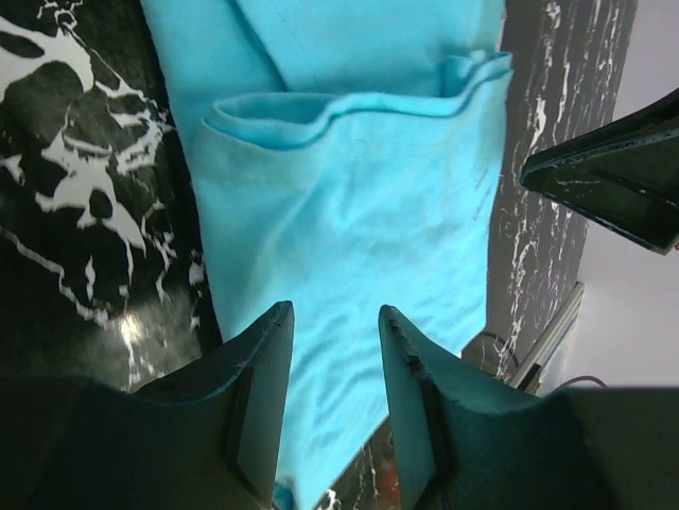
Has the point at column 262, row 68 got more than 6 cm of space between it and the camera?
Yes.
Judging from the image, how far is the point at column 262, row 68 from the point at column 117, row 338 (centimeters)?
10.3 cm.
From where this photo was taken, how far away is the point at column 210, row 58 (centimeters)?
12.6 cm.
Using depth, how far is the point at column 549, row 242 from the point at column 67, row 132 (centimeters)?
49.8 cm.
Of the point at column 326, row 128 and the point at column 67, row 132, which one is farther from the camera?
The point at column 326, row 128.
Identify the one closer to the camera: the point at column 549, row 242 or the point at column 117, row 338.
The point at column 117, row 338.
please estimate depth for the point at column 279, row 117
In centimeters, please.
13.9 cm.
